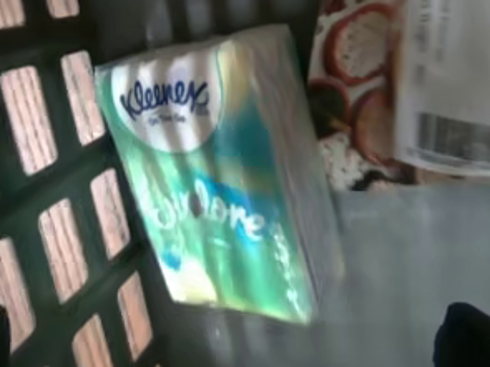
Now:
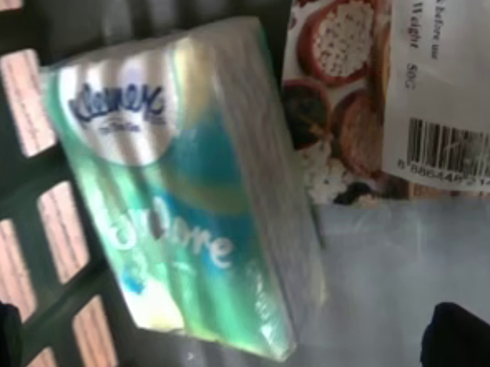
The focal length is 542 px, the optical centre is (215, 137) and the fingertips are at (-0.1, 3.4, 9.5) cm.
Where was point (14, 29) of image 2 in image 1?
[70, 33]
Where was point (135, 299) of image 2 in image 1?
[172, 275]
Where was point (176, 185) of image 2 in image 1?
[216, 169]
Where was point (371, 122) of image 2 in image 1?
[385, 116]
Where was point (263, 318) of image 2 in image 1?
[290, 285]
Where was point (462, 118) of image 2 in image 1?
[463, 111]
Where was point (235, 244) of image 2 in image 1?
[266, 220]
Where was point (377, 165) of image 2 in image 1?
[390, 154]
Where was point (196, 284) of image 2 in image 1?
[231, 257]
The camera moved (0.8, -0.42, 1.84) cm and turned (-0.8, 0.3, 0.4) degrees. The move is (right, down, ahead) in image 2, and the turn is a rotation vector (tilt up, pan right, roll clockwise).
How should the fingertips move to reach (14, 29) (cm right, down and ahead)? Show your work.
In image 1: (70, 33)
Lens distortion: small
Without the rotation = (70, 33) rotated by (0.8, -0.3, -0.4) degrees = (66, 26)
Shift in x = 66 - 14 = 52 px
Pixels from centre = 66 - 215 = -149 px
Depth = (focal length × move right - pixels from centre × move ahead) / shift = (542 × 0.8 - (-149) × 1.84) / 52 = (433.6 - (-274.16)) / 52 = 707.76 / 52 = 13.6 cm
Right of the camera = (x - centre x) × depth / focal length = (14 - 215) × 13.6 / 542 = -5.0 cm
Down from the camera = (y - centre y) × depth / focal length = (29 - 137) × 13.6 / 542 = -2.7 cm
Offset = (right, down, depth) - fingertips = (-5.0, -2.7, 13.6) - (-0.1, 3.4, 9.5) = (-4.9, -6.1, 4.1) cm
Is that point where the fingertips would close? no
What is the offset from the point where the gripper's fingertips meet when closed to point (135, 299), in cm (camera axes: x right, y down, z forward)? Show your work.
In image 1: (172, 275)
Lens distortion: small
Without the rotation = (172, 275) rotated by (0.8, -0.3, -0.4) degrees = (170, 267)
Shift in x = 170 - 135 = 35 px
Pixels from centre = 170 - 215 = -45 px
Depth = (focal length × move right - pixels from centre × move ahead) / shift = (542 × 0.8 - (-45) × 1.84) / 35 = (433.6 - (-82.8)) / 35 = 516.4 / 35 = 14.8 cm
Right of the camera = (x - centre x) × depth / focal length = (135 - 215) × 14.8 / 542 = -2.2 cm
Down from the camera = (y - centre y) × depth / focal length = (299 - 137) × 14.8 / 542 = 4.4 cm
Offset = (right, down, depth) - fingertips = (-2.2, 4.4, 14.8) - (-0.1, 3.4, 9.5) = (-2.1, 1.0, 5.3) cm
Is that point where the fingertips would close? no
